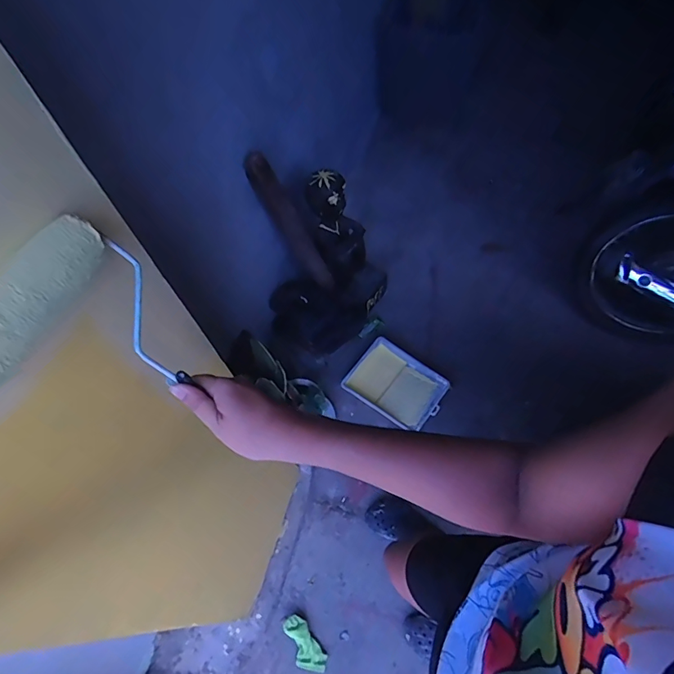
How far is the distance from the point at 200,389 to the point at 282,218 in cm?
100.1

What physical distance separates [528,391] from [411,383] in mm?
583

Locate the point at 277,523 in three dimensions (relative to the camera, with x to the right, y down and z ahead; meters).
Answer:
(-0.196, 0.610, 1.452)

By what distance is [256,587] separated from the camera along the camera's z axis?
4.473 ft

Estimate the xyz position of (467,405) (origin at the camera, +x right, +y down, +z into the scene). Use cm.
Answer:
(44.8, 23.7, 152.5)

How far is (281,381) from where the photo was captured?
1.266 m

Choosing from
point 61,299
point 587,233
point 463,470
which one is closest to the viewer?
point 61,299

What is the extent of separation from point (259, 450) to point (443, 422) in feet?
3.781

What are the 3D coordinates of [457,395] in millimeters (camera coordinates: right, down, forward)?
(421, 203, 1549)

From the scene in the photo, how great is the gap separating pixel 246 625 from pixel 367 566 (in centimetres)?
40.0

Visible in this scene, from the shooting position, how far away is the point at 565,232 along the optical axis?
5.302ft

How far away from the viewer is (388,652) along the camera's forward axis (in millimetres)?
1297

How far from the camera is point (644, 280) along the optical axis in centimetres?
126.9

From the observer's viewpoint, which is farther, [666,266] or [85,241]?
[666,266]

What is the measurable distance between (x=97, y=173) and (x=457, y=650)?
1.336m

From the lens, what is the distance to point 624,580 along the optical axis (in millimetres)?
249

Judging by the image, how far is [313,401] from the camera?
145.2 centimetres

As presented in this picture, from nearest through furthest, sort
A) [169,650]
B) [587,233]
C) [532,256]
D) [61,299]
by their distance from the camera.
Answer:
1. [61,299]
2. [169,650]
3. [587,233]
4. [532,256]

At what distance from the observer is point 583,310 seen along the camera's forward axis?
1.648 m

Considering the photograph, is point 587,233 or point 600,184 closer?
point 600,184

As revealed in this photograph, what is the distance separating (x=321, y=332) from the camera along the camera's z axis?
1.589 metres

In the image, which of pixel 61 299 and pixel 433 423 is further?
pixel 433 423

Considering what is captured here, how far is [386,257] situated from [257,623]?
1.390 metres
